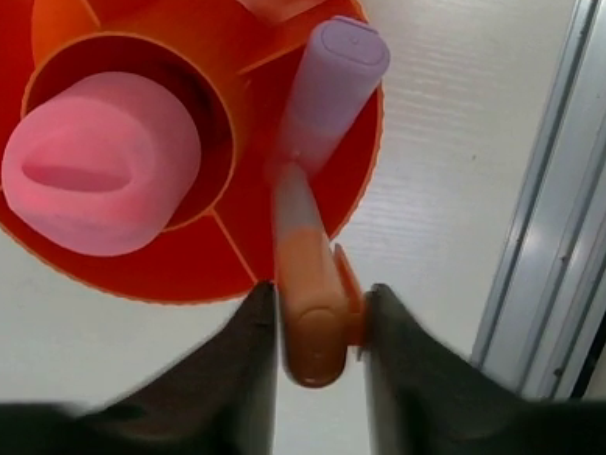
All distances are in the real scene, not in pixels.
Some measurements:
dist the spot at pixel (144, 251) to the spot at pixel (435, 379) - 180 millimetres
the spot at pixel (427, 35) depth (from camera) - 272 millimetres
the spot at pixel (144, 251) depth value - 248 millimetres
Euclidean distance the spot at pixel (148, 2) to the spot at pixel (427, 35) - 125 millimetres
